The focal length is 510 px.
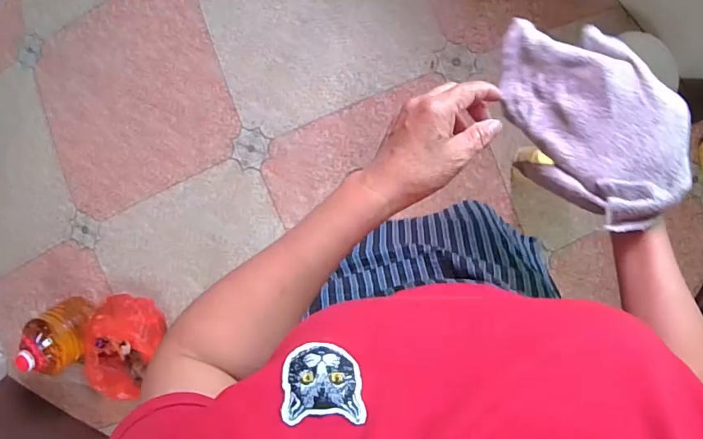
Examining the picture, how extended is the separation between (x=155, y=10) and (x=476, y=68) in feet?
2.953

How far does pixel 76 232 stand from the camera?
4.560 ft

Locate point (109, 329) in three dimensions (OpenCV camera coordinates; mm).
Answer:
(-654, 297, 1220)

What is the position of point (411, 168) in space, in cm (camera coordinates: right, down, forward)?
(4.5, -3.8, 37.2)

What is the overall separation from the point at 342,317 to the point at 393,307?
0.095 ft

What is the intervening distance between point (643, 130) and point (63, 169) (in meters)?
1.469

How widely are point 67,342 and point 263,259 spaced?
1.131 m

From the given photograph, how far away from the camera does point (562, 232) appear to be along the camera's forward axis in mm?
1329

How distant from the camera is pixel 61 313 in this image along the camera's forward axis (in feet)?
4.013

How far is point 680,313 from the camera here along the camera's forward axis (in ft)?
1.226

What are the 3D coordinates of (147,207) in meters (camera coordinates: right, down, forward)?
(-0.573, -0.022, 1.339)

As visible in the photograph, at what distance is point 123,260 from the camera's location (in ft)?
4.517

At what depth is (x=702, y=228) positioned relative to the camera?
1.295 metres

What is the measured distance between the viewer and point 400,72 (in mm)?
1266

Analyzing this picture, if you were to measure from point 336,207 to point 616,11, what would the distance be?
49.95 inches

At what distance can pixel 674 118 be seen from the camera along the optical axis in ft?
1.386

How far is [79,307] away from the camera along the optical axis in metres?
1.344
